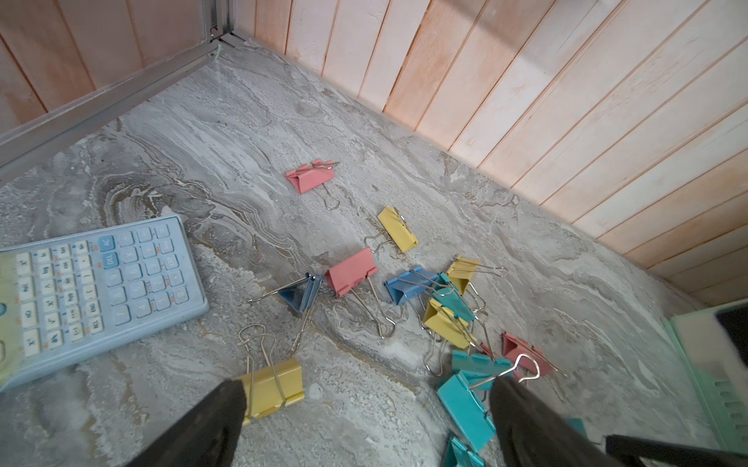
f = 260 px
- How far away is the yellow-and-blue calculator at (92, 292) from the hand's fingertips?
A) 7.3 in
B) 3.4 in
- A
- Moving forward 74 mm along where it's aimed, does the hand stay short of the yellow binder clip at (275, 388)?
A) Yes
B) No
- B
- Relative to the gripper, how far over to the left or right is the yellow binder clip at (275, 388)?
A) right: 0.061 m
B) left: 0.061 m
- B
